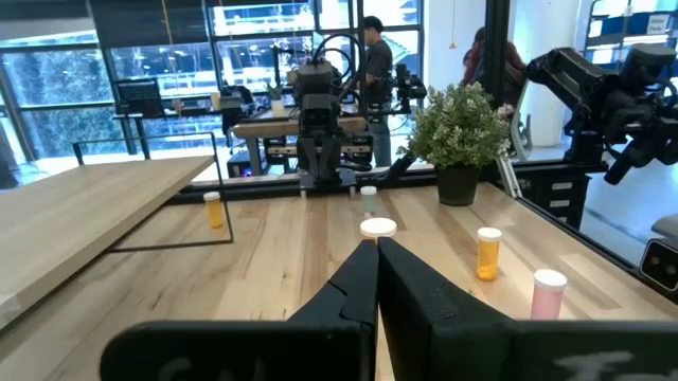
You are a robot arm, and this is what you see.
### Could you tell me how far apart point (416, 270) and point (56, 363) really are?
approx 418 millimetres

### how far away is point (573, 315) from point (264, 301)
The distance is about 337 millimetres.

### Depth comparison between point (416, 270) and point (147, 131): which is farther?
point (147, 131)

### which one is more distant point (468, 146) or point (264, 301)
Point (468, 146) sits farther back.

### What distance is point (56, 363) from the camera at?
333 millimetres from the camera.

